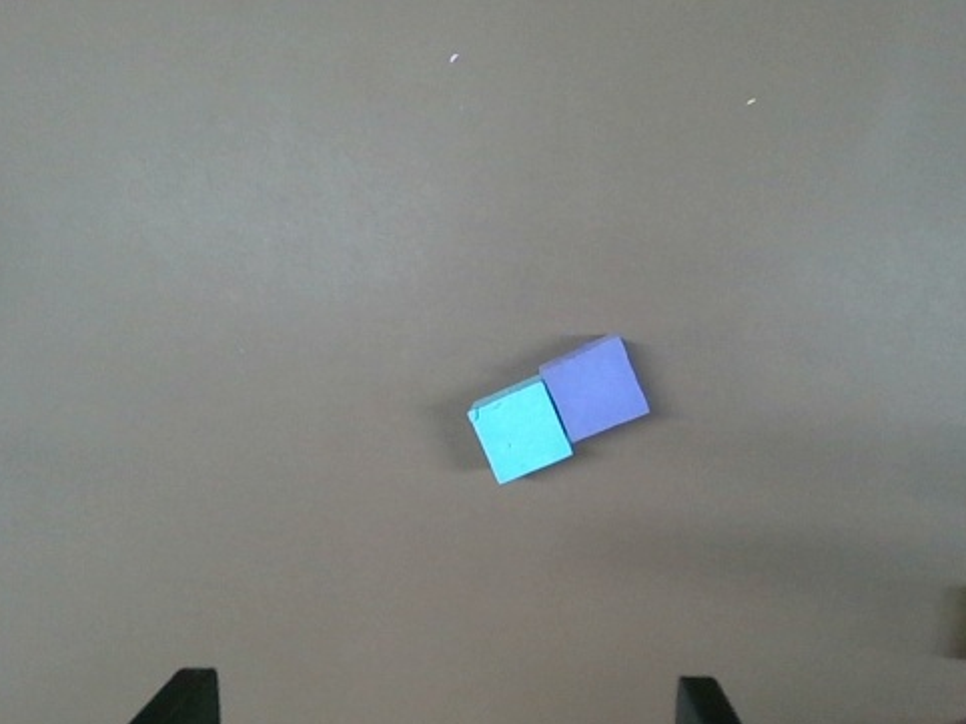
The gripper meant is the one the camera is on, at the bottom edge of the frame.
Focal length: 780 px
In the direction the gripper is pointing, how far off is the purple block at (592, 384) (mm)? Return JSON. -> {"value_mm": 402}
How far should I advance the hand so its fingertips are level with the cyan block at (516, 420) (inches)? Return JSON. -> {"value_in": 15.9}
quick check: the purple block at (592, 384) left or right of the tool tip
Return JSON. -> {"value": "right"}
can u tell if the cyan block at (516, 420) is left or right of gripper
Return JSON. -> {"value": "right"}
